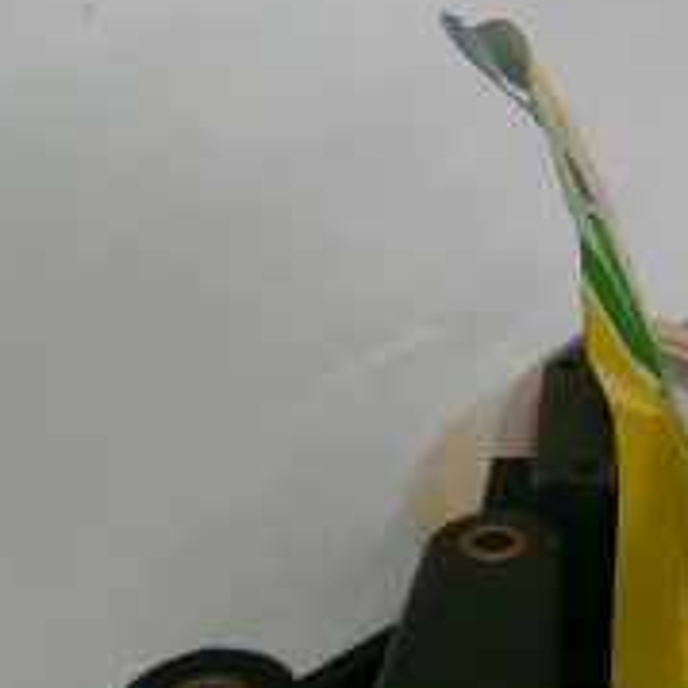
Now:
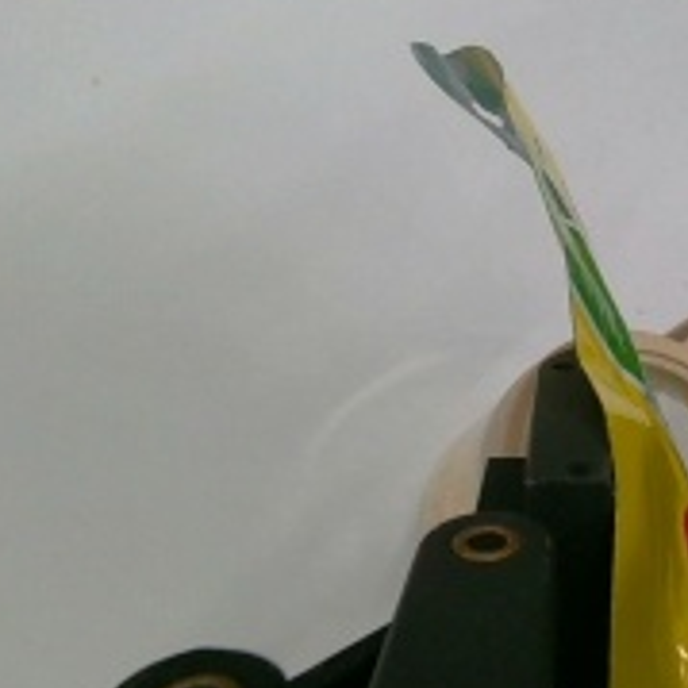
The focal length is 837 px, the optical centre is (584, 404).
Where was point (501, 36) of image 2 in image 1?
[525, 12]
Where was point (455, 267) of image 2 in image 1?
[460, 242]
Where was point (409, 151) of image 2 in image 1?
[419, 118]
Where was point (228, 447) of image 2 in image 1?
[216, 412]
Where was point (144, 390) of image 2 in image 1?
[128, 345]
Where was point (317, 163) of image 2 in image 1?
[323, 121]
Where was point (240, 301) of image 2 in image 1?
[235, 259]
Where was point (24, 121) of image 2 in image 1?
[12, 46]
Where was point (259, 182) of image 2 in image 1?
[262, 136]
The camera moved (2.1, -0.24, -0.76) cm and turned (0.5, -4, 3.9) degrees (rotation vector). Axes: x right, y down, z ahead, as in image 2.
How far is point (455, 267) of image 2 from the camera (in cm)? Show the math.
Match in image 1: (460, 242)
Lens distortion: small
Corrected for the turn = (460, 242) rotated by (-0.5, 4, -3.9) degrees = (509, 258)
Disparity in x = 509 - 455 = 54 px
Pixels from centre = 509 - 584 = -75 px
Depth = (focal length · move right - pixels from centre · move ahead) / disparity = (837 · 2.1 - (-75) · (-0.76)) / 54 = (1757.7 - 57) / 54 = 1700.7 / 54 = 31.5 cm
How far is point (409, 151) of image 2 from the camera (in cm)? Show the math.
Match in image 1: (419, 118)
Lens distortion: small
Corrected for the turn = (419, 118) rotated by (-0.5, 4, -3.9) degrees = (461, 139)
Disparity in x = 461 - 409 = 52 px
Pixels from centre = 461 - 584 = -123 px
Depth = (focal length · move right - pixels from centre · move ahead) / disparity = (837 · 2.1 - (-123) · (-0.76)) / 52 = (1757.7 - 93.48) / 52 = 1664.22 / 52 = 32.0 cm
